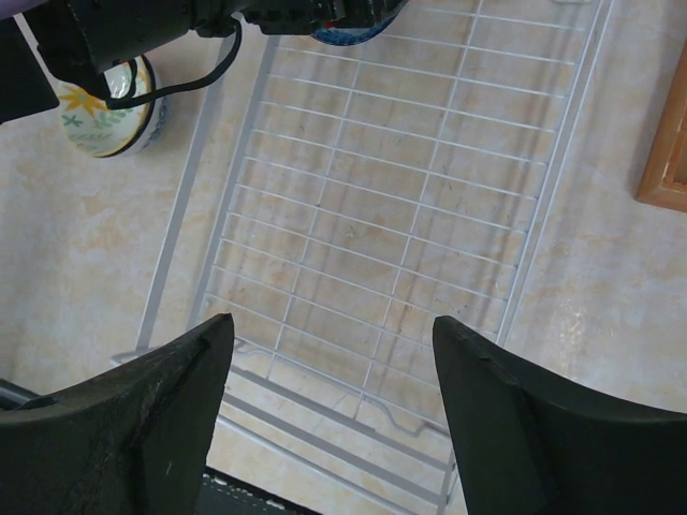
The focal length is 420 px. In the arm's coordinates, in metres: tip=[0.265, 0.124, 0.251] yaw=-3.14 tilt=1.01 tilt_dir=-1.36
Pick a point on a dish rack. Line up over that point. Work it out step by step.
Dish rack: at (392, 179)
Spot straight below the gripper: (419, 309)
Error right in the picture ≈ -0.023 m
Error up in the picture ≈ 0.119 m
Picture right, in the arm's axes = (cos(yaw), sin(yaw)) = (cos(-3.14), sin(-3.14)) = (-1.000, -0.002)
Picture up, in the arm's axes = (-sin(yaw), cos(yaw)) = (0.002, -1.000)
Move = error right · picture right + error up · picture up = -0.023 · (-1.000, -0.002) + 0.119 · (0.002, -1.000) = (0.023, -0.119) m
New position = tip + move = (0.265, 0.124) + (0.023, -0.119) = (0.288, 0.005) m
Length of the move = √(0.023² + (-0.119)²) = 0.121 m
Lined up before the move (within 0.02 m)? 0.121 ≥ 0.02, so no
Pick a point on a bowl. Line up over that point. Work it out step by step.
Bowl: at (103, 133)
Spot straight below the gripper: (419, 309)
Error right in the picture ≈ -0.337 m
Error up in the picture ≈ 0.189 m
Picture right, in the arm's axes = (cos(yaw), sin(yaw)) = (cos(-3.14), sin(-3.14)) = (-1.000, -0.002)
Picture up, in the arm's axes = (-sin(yaw), cos(yaw)) = (0.002, -1.000)
Move = error right · picture right + error up · picture up = -0.337 · (-1.000, -0.002) + 0.189 · (0.002, -1.000) = (0.337, -0.188) m
New position = tip + move = (0.265, 0.124) + (0.337, -0.188) = (0.602, -0.064) m
Length of the move = √(0.337² + (-0.188)²) = 0.386 m
Lined up before the move (within 0.02 m)? 0.386 ≥ 0.02, so no
